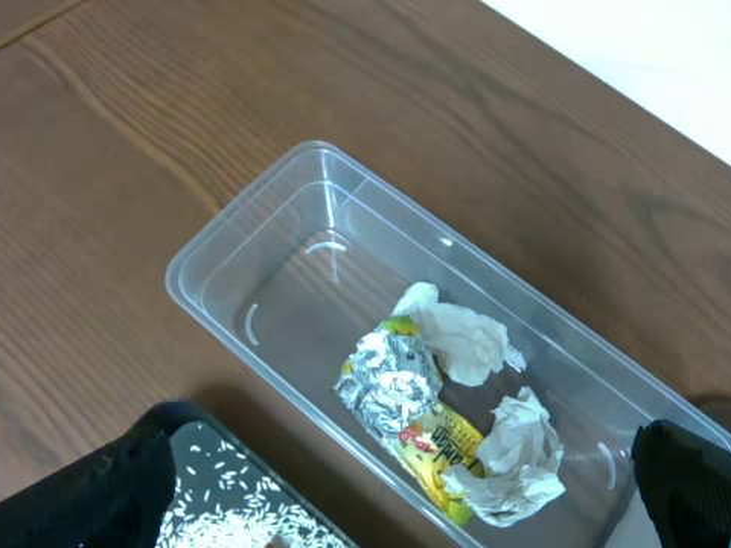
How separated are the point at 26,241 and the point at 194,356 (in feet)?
0.53

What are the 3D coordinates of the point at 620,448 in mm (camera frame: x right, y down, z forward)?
(183, 125, 340)

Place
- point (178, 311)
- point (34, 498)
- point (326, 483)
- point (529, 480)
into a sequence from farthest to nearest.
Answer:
point (178, 311) > point (326, 483) > point (529, 480) > point (34, 498)

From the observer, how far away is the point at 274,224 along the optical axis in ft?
1.11

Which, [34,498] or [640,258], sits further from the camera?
[640,258]

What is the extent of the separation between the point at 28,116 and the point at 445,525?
0.46m

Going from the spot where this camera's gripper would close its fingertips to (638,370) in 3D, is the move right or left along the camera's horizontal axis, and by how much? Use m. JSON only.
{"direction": "right", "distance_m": 0.149}

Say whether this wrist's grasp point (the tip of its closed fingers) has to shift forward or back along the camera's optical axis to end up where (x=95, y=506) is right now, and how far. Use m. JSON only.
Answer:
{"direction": "back", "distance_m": 0.018}

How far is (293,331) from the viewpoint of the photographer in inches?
14.54

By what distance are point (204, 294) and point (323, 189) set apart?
10.8 centimetres

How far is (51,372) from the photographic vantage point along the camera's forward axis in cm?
35.4

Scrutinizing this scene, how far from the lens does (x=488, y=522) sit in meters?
0.32

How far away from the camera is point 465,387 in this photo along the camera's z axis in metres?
0.35

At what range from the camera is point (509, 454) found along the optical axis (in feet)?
1.02

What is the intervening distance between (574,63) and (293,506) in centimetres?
47.1

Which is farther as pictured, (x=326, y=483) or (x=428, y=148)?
(x=428, y=148)

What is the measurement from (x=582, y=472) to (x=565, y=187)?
235 millimetres

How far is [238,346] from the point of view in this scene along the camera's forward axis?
0.990 feet

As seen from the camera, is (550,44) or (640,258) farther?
(550,44)

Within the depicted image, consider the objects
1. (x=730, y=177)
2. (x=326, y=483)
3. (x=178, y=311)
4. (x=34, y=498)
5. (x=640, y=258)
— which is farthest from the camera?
(x=730, y=177)

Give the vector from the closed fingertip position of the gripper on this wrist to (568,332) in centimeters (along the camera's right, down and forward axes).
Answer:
(11.5, 0.1, 19.0)

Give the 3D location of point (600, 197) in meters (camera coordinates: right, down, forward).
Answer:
(0.208, -0.068, 0.423)

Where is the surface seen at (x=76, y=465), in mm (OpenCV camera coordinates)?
(-44, 29, 78)

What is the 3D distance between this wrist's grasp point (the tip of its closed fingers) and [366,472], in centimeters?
25.7

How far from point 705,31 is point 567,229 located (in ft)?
0.64

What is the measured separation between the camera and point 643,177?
0.43 metres

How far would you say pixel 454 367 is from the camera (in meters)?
0.33
